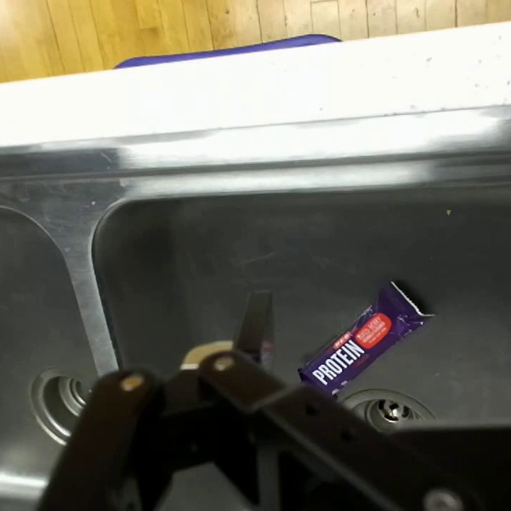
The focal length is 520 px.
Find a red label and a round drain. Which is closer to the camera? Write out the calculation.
Red label: pixel (370, 334), depth: about 45.9 cm
Round drain: pixel (58, 392), depth: about 64.2 cm
Compare the depths: 45.9 < 64.2
Closer: red label
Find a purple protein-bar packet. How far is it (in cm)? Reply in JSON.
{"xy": [392, 316], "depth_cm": 45.3}
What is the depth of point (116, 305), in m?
0.394
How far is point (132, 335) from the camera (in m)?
0.410
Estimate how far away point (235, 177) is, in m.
0.317
